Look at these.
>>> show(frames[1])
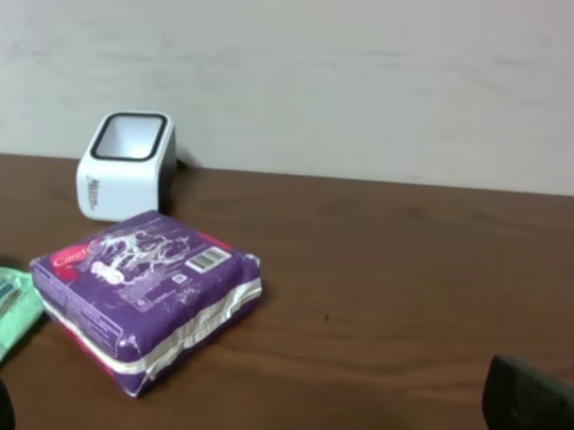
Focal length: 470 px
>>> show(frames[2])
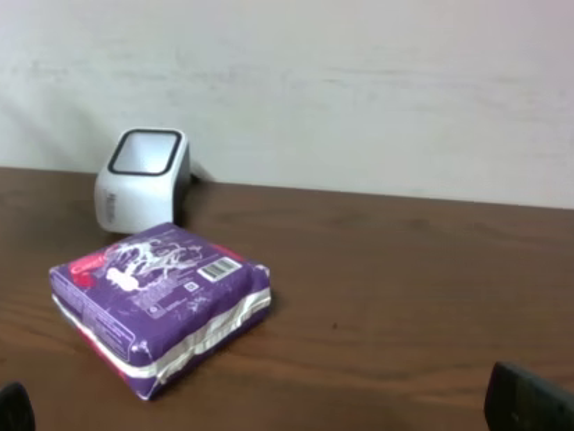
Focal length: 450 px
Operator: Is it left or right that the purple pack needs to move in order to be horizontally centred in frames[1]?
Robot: right
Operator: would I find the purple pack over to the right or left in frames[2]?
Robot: left
